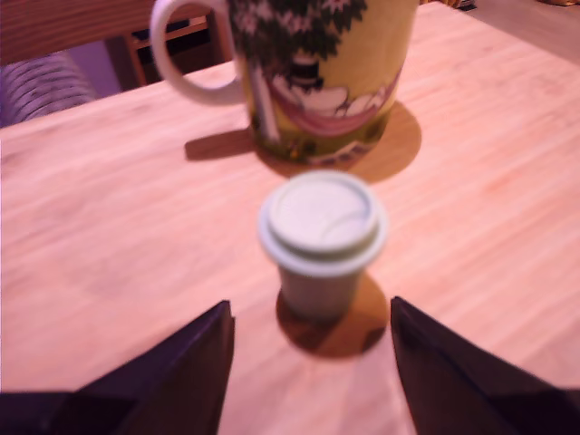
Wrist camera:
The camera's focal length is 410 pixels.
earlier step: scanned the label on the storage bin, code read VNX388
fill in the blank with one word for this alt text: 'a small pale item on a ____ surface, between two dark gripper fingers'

wooden

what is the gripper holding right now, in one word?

nothing

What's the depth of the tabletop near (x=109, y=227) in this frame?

About 16.6 centimeters

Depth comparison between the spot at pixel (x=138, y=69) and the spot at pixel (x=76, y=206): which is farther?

The spot at pixel (x=138, y=69)

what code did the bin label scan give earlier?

it was VNX388

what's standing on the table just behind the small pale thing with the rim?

a patterned mug with a pale handle is behind it.

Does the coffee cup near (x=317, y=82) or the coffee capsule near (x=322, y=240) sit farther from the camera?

The coffee cup

